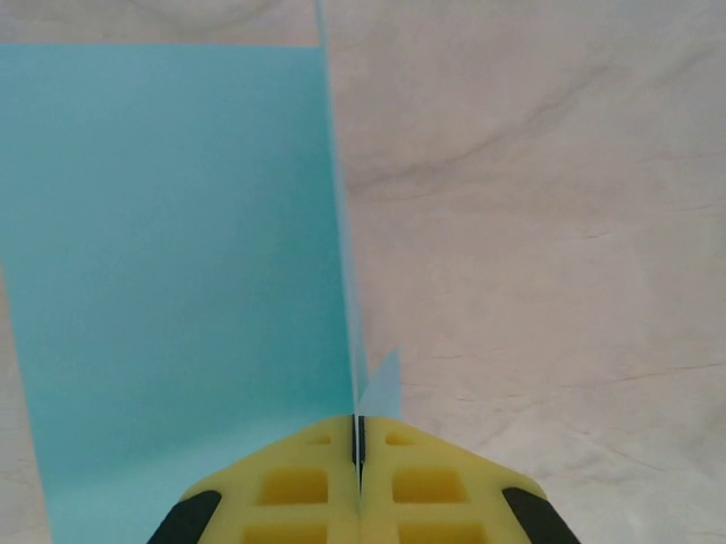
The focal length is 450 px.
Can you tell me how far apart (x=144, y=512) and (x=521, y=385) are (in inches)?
8.25

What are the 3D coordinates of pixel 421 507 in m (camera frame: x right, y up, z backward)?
(0.009, -0.032, -0.061)

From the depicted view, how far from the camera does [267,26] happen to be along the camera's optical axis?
0.260 metres

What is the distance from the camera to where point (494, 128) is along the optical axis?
0.841ft

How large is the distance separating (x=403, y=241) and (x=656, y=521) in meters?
0.200

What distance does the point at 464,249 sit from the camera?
248 mm

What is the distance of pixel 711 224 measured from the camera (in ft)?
0.829

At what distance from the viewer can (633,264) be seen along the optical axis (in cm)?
24.9

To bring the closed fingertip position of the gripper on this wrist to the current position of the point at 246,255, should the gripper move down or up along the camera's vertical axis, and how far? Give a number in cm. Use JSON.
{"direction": "up", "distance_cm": 4.5}

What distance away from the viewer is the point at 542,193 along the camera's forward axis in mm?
252

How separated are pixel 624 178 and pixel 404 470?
252mm

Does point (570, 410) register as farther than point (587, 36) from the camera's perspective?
No

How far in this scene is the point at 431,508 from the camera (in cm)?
6.0

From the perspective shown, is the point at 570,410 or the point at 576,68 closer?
the point at 570,410

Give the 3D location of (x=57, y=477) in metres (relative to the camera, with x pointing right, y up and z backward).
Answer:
(-0.155, -0.106, -0.229)

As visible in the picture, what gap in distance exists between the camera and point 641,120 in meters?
0.259

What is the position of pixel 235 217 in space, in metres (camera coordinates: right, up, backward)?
(-0.067, 0.031, -0.245)

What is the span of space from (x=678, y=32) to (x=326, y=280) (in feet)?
0.850

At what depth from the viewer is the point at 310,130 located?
9.96 inches

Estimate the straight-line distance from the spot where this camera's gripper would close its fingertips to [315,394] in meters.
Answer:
0.152

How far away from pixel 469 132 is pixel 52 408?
0.272 metres

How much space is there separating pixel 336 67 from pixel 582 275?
0.605ft

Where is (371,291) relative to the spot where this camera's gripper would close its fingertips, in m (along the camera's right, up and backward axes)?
(0.007, 0.025, -0.151)

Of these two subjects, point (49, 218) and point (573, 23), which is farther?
point (573, 23)

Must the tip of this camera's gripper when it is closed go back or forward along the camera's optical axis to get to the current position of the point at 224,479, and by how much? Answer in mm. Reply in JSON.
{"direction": "back", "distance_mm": 28}
